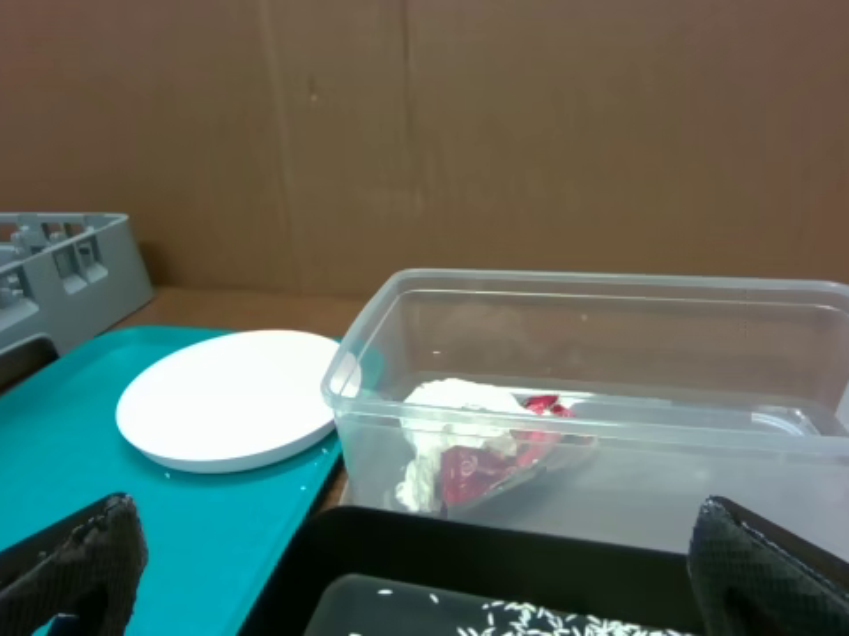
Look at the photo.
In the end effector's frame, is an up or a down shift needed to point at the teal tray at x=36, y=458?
In the gripper's own frame, pointing straight at the teal tray at x=36, y=458 requires the gripper to move down.
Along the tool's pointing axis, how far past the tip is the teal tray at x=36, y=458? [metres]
Close to 0.261 m.
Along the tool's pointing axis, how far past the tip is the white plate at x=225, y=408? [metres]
Close to 0.308 m.
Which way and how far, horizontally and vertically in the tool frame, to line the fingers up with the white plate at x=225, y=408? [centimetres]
Go 15.1 cm to the left and 18.4 cm down.
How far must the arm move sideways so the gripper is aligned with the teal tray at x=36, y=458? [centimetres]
Something like 27.8 cm to the left.
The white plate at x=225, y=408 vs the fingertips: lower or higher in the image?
The white plate at x=225, y=408 is higher in the image.
